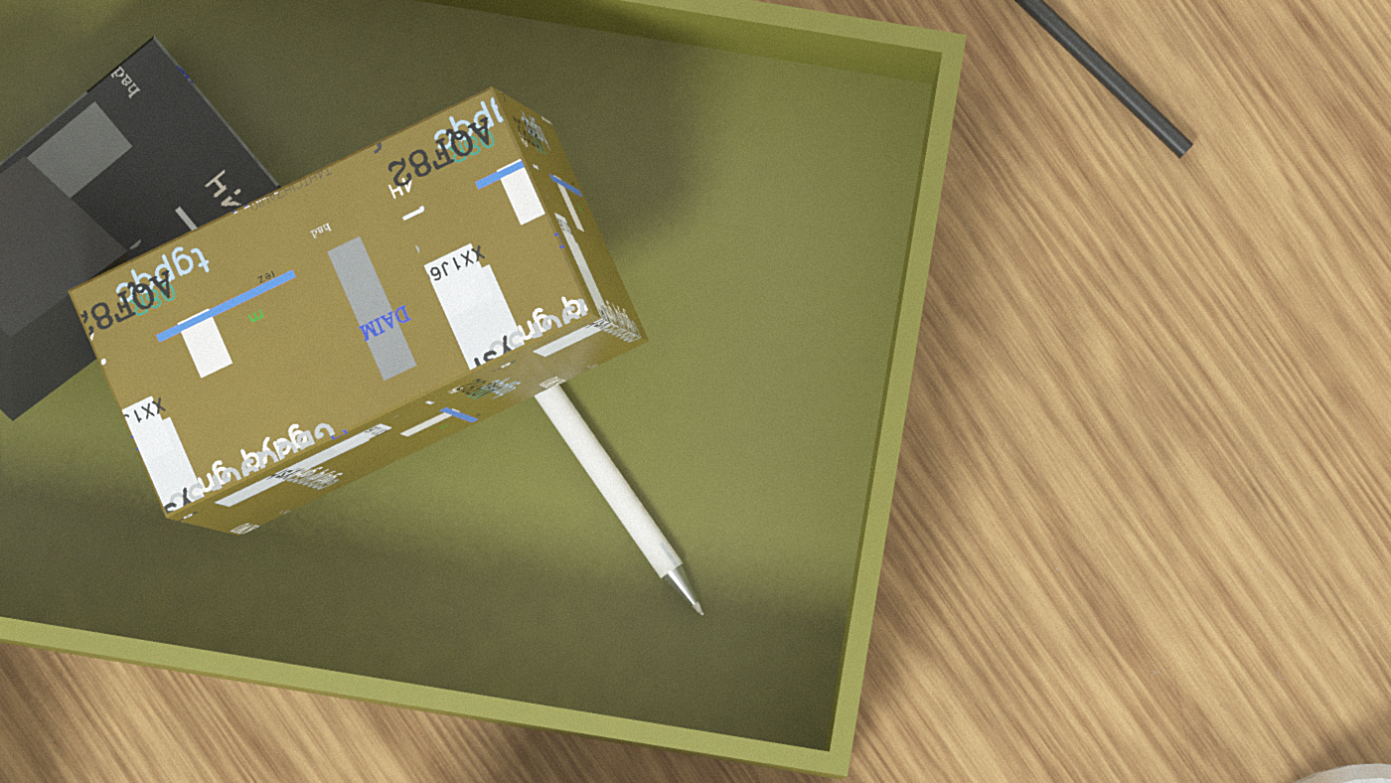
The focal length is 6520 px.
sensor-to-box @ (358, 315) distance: 6 ft
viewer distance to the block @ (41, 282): 6 ft
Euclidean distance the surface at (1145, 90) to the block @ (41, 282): 1 ft
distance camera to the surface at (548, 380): 6 ft
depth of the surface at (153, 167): 6 ft
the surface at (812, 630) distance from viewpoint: 6 ft
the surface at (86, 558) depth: 6 ft
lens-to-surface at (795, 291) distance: 6 ft
